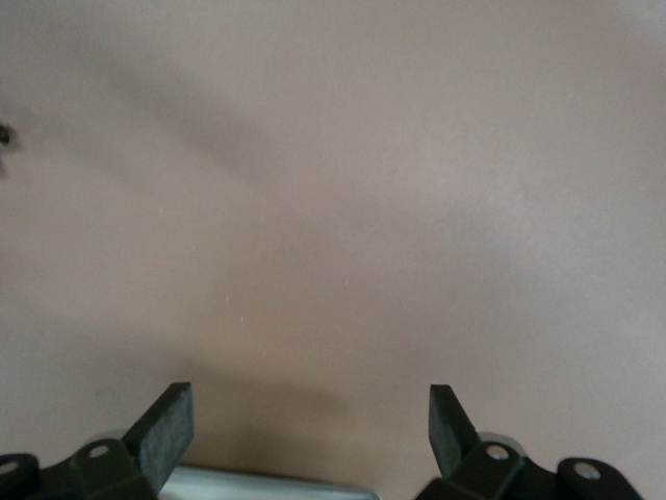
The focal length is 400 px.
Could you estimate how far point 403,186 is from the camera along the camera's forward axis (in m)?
0.36

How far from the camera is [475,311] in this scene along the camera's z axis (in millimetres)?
416

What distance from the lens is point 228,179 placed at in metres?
0.35

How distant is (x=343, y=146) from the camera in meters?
0.34

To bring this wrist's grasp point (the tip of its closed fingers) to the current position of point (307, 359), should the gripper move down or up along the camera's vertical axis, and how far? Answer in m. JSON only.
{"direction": "down", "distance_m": 0.048}

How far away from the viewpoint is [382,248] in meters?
0.38

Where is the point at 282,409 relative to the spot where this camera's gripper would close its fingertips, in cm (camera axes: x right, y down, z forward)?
(-4.9, 11.0, 28.3)

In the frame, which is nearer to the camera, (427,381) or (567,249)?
(567,249)

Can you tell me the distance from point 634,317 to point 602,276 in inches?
2.81

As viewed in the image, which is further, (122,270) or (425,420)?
(425,420)

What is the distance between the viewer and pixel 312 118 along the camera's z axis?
0.33 metres

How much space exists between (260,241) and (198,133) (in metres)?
0.10

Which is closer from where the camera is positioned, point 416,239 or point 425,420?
point 416,239

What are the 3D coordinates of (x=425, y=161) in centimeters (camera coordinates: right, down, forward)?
(7.8, -8.1, 35.3)

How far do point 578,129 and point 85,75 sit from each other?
1.342 feet

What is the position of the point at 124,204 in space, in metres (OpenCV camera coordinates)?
(-0.184, -0.043, 0.349)

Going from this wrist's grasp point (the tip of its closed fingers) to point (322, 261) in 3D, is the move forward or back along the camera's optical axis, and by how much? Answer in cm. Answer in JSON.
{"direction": "forward", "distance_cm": 21.8}

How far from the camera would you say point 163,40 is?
30.4 cm

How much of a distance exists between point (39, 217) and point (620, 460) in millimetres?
717

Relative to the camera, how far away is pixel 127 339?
0.40 metres

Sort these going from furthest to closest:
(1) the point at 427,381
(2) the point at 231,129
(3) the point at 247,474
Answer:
(3) the point at 247,474, (1) the point at 427,381, (2) the point at 231,129

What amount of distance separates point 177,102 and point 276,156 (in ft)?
0.29

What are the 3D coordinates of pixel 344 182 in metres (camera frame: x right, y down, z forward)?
(0.008, -0.063, 0.355)

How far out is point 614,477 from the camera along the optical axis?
0.09m

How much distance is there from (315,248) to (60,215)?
22.5 centimetres

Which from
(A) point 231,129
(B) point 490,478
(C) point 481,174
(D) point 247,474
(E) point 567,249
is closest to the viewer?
(B) point 490,478

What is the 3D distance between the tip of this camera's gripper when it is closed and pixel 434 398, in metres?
0.05
